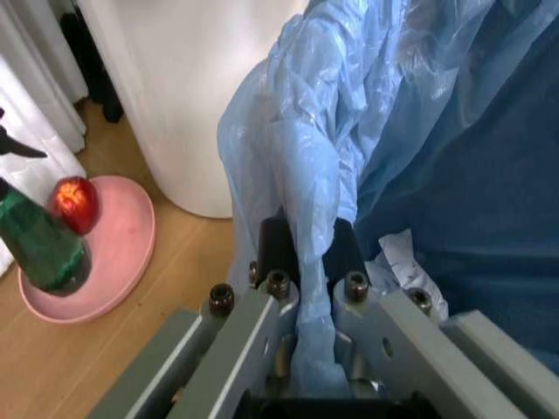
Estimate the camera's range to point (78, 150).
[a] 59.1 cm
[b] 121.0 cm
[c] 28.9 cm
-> [a]
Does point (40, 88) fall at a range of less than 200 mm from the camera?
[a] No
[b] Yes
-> [a]
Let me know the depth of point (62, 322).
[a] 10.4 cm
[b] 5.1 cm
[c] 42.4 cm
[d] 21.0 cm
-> [c]
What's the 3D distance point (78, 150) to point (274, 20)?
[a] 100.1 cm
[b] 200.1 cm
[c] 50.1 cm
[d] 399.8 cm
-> [c]
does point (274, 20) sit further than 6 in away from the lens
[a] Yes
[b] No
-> [a]
